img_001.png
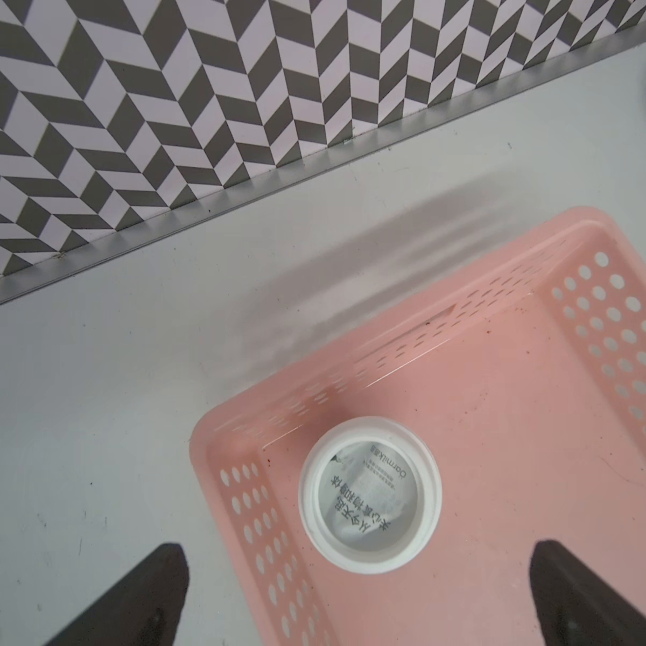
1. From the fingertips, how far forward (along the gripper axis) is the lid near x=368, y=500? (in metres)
Approx. 0.067 metres.
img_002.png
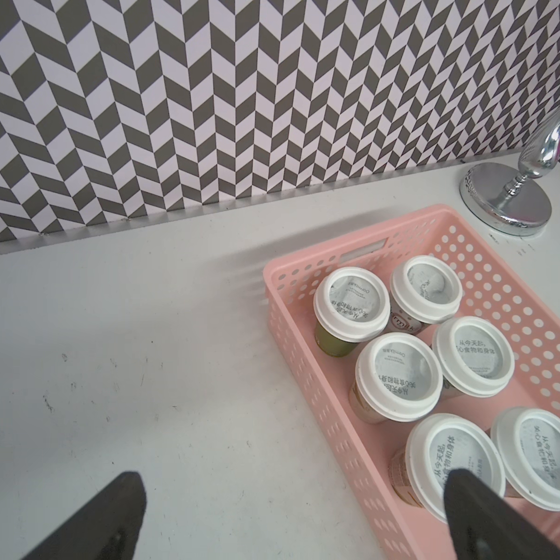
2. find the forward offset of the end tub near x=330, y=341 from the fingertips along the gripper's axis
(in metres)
Approx. 0.200 metres.
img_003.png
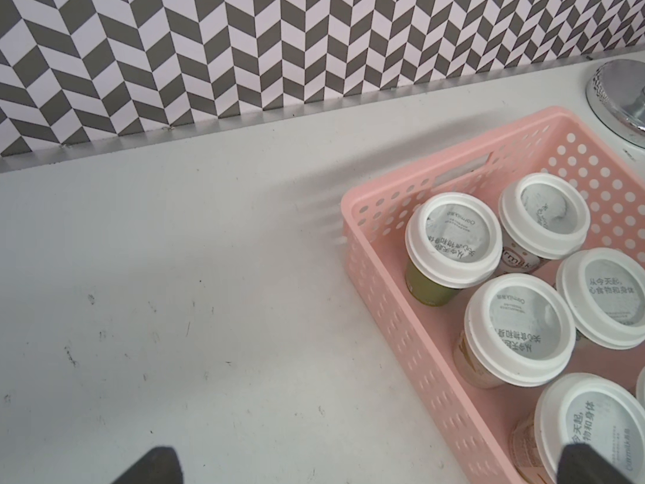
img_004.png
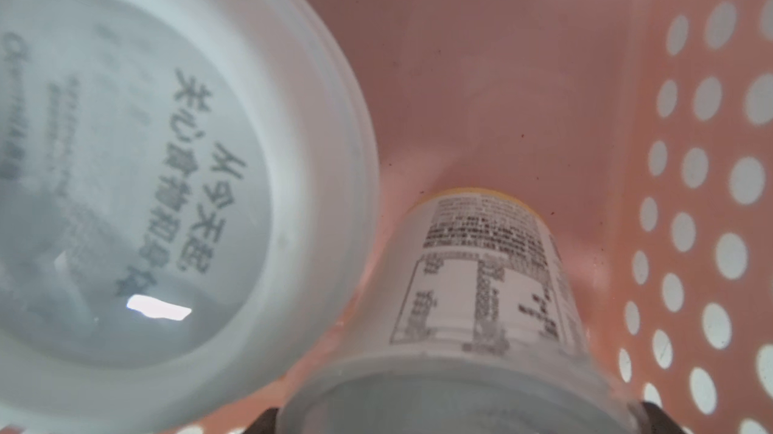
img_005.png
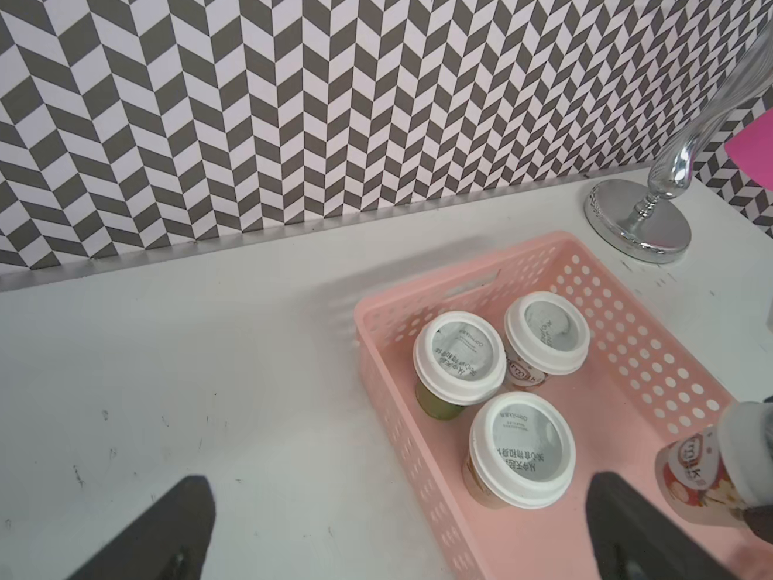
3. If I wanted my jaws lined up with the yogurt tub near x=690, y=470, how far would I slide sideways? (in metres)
0.204 metres to the right.
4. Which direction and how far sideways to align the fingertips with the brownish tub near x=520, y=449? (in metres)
0.099 metres to the right.
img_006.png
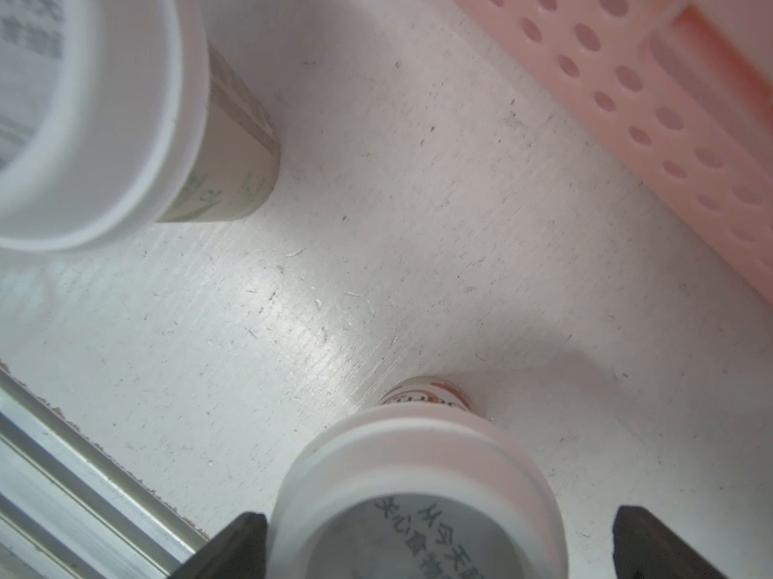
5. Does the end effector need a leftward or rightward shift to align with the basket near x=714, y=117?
Right.
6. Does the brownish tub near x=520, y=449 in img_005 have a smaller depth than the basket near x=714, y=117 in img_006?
No.
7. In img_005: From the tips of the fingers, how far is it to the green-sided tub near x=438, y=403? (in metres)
Approx. 0.248 metres.
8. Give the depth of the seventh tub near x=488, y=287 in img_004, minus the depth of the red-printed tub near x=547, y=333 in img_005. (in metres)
-0.256 metres.
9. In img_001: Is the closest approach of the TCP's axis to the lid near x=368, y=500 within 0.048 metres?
No.
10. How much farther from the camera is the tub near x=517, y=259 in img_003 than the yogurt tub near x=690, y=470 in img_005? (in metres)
0.072 metres.
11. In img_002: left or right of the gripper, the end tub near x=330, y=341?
Right.
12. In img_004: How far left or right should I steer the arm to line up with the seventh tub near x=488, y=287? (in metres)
0.008 metres to the right.
